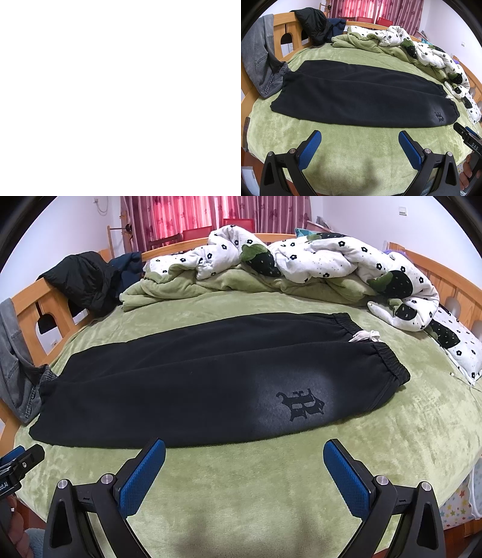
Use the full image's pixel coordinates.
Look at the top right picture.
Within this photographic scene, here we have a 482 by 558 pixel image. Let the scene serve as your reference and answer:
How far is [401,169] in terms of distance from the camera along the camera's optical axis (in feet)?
0.595

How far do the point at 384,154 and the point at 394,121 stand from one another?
0.110 m

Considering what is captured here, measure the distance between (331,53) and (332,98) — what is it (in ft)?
1.553

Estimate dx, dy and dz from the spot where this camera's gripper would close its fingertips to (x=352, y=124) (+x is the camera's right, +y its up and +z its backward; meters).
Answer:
(-0.021, -0.018, -0.122)

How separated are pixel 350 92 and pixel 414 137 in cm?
26.0

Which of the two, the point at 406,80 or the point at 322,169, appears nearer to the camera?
the point at 322,169

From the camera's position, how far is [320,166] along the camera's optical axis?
0.543 ft

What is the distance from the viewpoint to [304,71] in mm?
378

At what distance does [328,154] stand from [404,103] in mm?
296

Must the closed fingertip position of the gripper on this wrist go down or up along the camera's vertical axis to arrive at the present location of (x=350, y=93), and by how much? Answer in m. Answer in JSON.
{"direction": "up", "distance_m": 0.072}

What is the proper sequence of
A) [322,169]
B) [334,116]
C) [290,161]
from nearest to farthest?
[290,161]
[322,169]
[334,116]

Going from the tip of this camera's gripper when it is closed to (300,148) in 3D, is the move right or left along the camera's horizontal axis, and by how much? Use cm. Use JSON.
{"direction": "left", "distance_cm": 5.7}

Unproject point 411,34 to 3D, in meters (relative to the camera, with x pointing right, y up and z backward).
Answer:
(1.406, 1.899, -1.682)

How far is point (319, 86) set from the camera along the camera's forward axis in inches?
12.21

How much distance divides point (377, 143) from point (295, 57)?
730 millimetres

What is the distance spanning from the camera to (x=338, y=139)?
21.9cm

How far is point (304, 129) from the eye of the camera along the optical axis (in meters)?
0.218

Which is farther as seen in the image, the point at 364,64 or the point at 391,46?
the point at 391,46

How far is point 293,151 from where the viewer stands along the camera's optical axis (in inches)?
2.44

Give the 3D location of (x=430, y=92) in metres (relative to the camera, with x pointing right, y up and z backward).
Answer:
(0.397, 0.069, -0.416)

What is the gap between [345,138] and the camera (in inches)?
8.81

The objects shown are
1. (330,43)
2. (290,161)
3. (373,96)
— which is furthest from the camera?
(330,43)

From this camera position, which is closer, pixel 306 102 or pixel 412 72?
pixel 306 102

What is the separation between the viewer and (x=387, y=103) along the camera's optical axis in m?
0.302

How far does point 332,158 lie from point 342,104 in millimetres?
157

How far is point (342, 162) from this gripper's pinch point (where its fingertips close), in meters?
0.119

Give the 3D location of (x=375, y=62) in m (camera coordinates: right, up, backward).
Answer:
(0.100, 0.278, -0.559)
